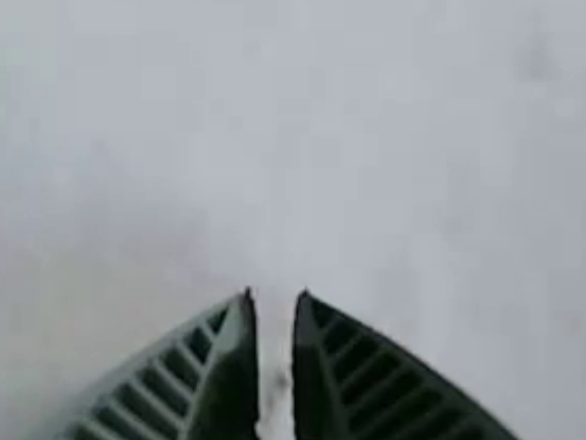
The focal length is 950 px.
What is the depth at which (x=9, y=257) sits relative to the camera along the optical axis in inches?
6.32

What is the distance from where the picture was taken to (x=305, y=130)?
0.171 meters

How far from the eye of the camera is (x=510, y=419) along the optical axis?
159 millimetres

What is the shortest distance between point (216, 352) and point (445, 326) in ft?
0.188

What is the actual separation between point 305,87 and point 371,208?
2.6 centimetres

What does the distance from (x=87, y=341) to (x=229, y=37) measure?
2.37 inches

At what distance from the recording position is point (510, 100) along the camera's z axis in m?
0.176

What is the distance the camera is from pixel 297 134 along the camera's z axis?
0.560 ft

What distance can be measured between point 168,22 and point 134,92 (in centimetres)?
1.5

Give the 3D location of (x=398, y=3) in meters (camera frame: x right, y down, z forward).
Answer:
(0.020, -0.042, 0.180)

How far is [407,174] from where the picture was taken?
0.170m

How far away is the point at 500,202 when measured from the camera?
170 mm

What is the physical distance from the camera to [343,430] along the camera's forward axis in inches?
4.08

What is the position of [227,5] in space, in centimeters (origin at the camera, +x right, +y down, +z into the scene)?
(-1.2, -4.0, 17.7)

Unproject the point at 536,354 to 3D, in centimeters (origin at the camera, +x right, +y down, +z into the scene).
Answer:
(4.1, 2.2, 16.3)

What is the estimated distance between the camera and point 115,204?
16.4 centimetres

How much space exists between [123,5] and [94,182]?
3.5 cm

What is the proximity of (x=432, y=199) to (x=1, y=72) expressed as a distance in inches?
3.15
